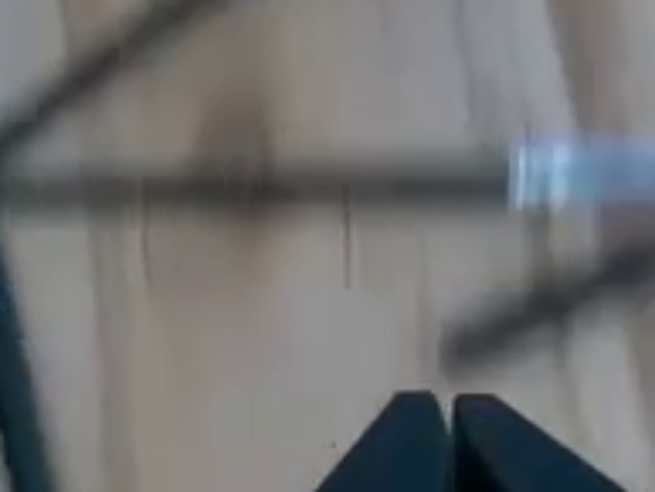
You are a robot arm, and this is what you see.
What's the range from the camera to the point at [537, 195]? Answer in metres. 0.202 metres
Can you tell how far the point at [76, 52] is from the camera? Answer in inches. 9.0 inches
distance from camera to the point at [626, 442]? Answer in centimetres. 18.4 centimetres
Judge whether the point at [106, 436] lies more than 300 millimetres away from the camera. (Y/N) N
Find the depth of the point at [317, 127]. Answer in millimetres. 214 millimetres
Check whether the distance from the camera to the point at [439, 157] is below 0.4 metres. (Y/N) Y
